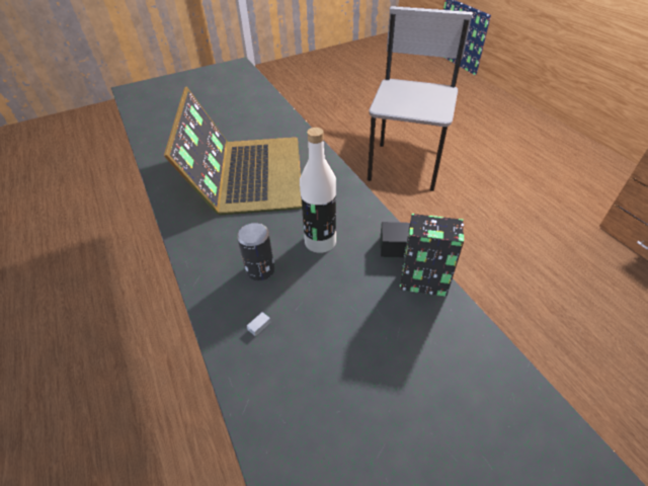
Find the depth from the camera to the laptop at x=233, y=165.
1.22 metres
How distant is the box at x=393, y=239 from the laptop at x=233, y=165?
0.54 metres
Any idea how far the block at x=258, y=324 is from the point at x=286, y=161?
0.56 metres
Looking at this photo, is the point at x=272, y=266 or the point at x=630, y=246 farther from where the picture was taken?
the point at x=630, y=246
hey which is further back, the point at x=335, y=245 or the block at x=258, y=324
the point at x=335, y=245
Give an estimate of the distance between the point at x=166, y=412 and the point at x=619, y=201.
2.30 metres
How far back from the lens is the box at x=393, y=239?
0.94 metres
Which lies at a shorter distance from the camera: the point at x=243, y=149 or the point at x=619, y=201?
the point at x=243, y=149
